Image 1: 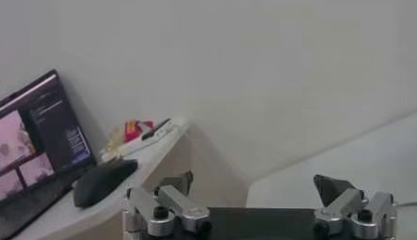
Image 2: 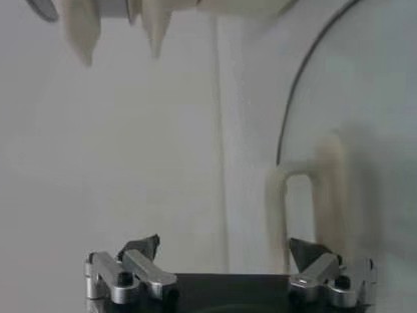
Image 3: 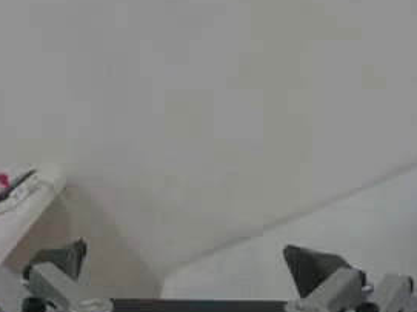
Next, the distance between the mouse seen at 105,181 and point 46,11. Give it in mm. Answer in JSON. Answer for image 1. {"value_mm": 477}
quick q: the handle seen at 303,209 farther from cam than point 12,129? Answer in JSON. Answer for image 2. {"value": false}
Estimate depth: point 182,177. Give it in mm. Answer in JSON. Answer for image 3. {"value_mm": 711}
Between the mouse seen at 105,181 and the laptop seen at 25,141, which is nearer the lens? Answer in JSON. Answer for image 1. {"value": "mouse"}
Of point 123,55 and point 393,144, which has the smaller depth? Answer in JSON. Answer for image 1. {"value": "point 393,144"}
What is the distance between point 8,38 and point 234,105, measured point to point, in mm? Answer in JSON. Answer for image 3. {"value_mm": 321}
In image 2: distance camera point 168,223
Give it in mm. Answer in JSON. {"value_mm": 576}
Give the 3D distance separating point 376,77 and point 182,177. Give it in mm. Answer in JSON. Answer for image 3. {"value_mm": 286}
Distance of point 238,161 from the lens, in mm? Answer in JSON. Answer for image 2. {"value_mm": 488}
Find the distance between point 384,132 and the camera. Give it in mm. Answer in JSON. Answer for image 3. {"value_mm": 674}
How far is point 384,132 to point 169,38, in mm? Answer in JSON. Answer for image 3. {"value_mm": 303}
